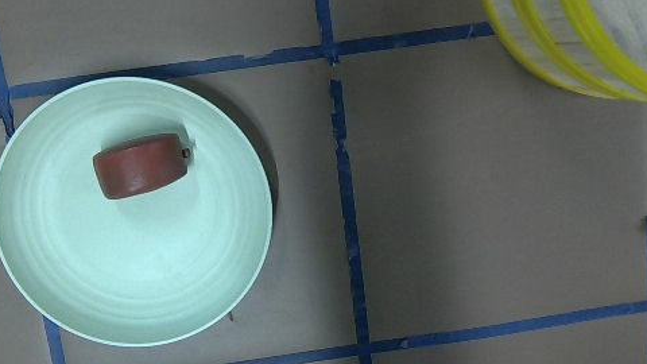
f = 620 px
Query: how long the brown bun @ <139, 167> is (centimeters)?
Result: Roughly 6.6 centimeters at its longest.
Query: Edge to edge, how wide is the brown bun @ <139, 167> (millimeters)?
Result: About 36 millimeters across.
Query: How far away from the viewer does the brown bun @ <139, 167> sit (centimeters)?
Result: 42.5 centimeters.
